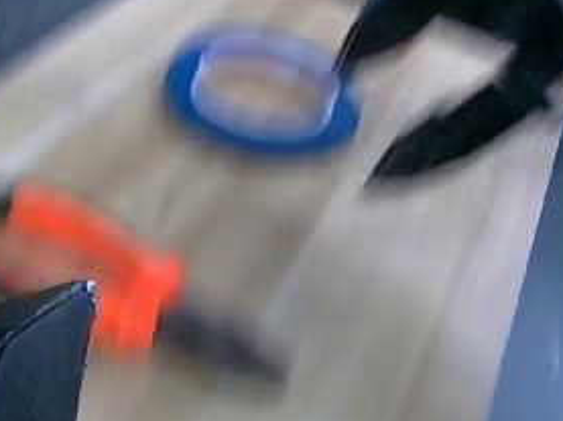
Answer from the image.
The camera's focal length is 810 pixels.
What's the camera depth reading for the surface at (360, 23) (cm)? Use a full sentence.

From where the picture was taken, the surface at (360, 23) is about 33.6 centimetres away.

Report the depth value at the surface at (183, 167). Give it in cm. Use a full sentence.

In this image, the depth of the surface at (183, 167) is roughly 40.2 centimetres.

How far back from the lens is the surface at (127, 308) (cm)? Use a full sentence.

In this image, the depth of the surface at (127, 308) is roughly 31.5 centimetres.

Need depth of the surface at (147, 196) from the camera. Give it in cm. Use a full sentence.

The distance between the lens and the surface at (147, 196) is 38.0 centimetres.

